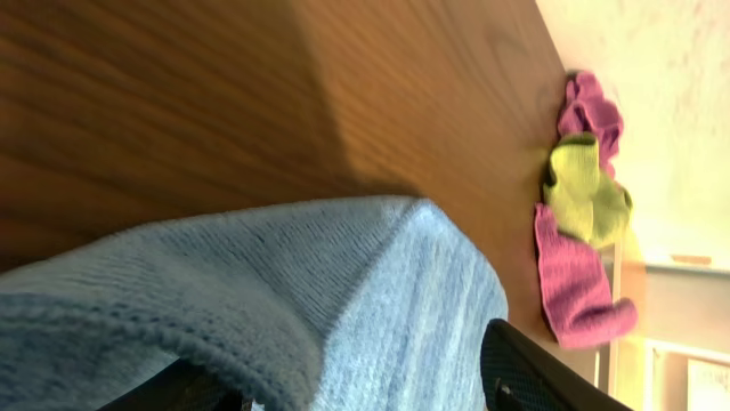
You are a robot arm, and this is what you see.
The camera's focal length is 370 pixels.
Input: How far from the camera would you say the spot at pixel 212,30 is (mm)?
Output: The camera is 112 mm from the spot at pixel 212,30.
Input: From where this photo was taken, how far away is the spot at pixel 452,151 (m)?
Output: Its depth is about 0.238 m.
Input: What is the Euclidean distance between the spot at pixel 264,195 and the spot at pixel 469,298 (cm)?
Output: Approximately 16.9 cm.
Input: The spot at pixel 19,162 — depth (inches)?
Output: Somewhere near 3.1 in.
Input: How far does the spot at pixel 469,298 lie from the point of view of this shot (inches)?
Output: 9.7 in, roughly.
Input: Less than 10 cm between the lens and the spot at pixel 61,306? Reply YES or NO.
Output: YES
